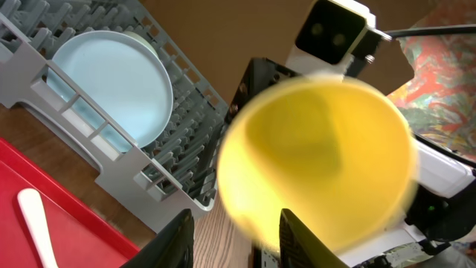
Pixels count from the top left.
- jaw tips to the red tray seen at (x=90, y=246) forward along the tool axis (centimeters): 14.9
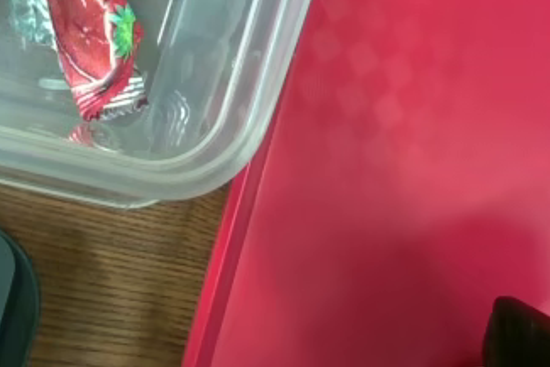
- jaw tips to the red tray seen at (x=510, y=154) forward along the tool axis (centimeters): 14.6
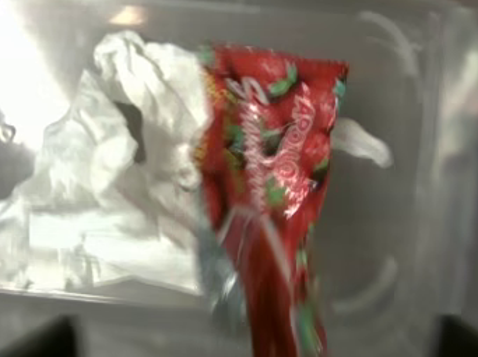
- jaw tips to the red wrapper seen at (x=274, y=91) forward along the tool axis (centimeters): 11.4
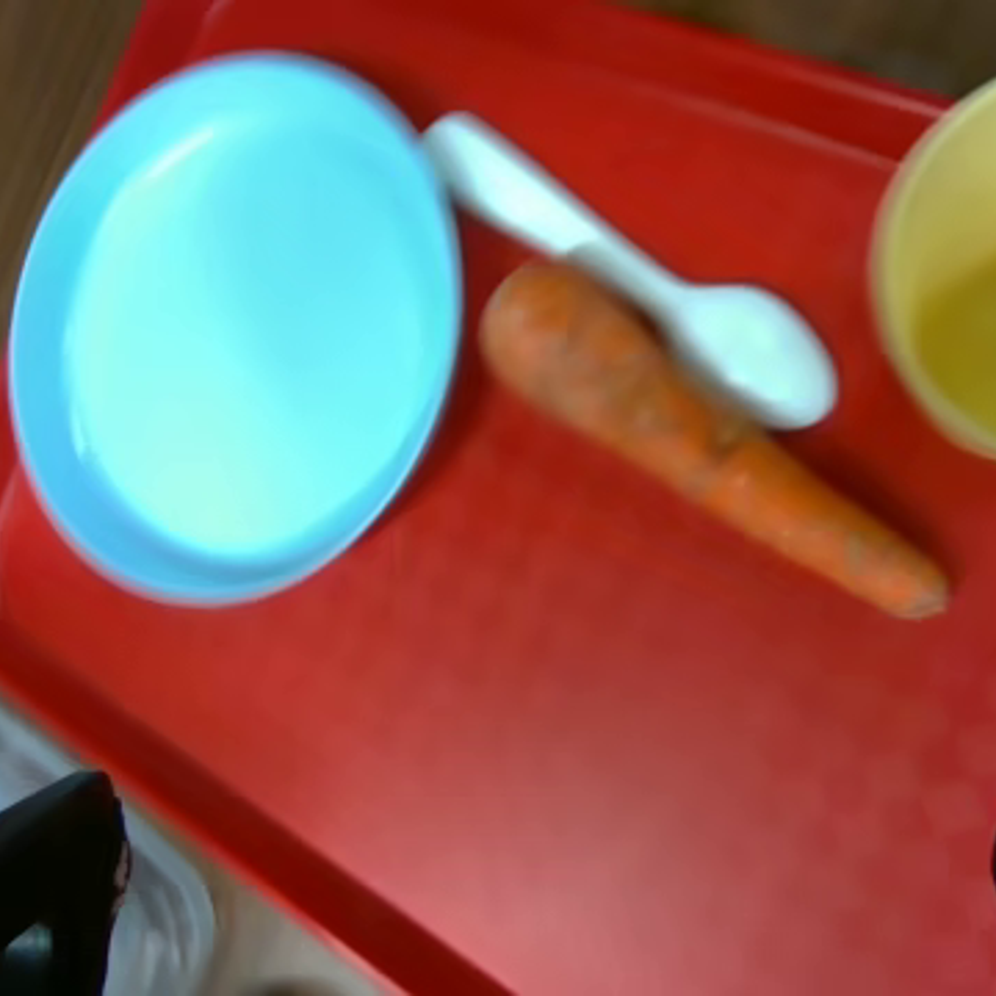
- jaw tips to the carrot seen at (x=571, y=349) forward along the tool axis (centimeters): 16.3
